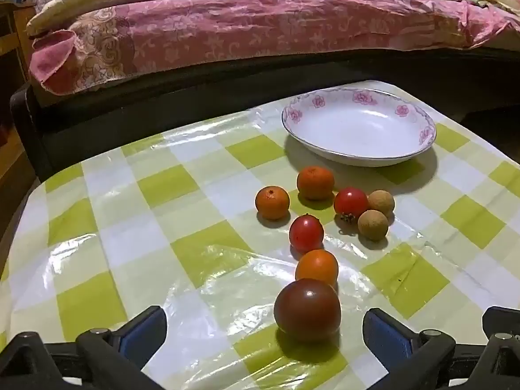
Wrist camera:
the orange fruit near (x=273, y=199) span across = 3.0 cm.
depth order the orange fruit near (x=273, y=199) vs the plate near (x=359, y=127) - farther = The plate.
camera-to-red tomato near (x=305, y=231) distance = 25.6 cm.
